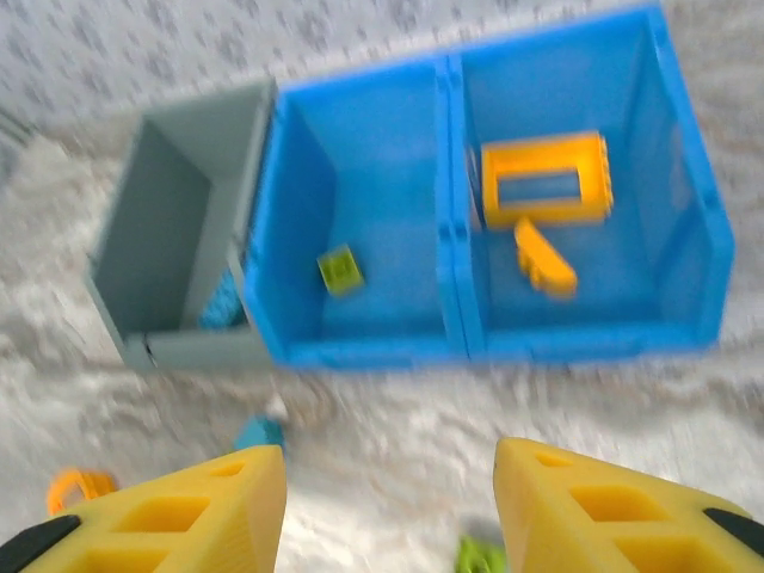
Question: Estimate how much forward motion is left before the fingertips draw level with the smaller lime brick near (340, 273).
Options: 0.601 metres | 0.084 metres | 0.312 metres | 0.162 metres
Answer: 0.312 metres

Question: L/R offset to the smaller lime brick near (340, 273) from the tips?
Options: 0.038 metres to the right | 0.038 metres to the left
Answer: 0.038 metres to the left

